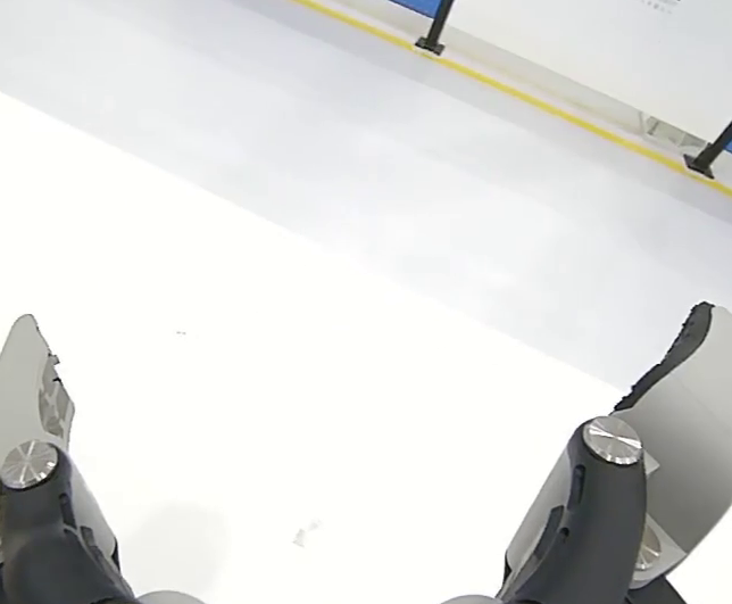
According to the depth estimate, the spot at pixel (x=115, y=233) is 0.4 m from the camera.
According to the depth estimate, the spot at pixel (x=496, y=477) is 0.4 m from the camera.
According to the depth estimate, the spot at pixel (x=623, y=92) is 2.5 m from the camera.
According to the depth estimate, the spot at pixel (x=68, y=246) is 0.4 m from the camera.
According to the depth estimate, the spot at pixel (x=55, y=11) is 1.9 m from the camera.
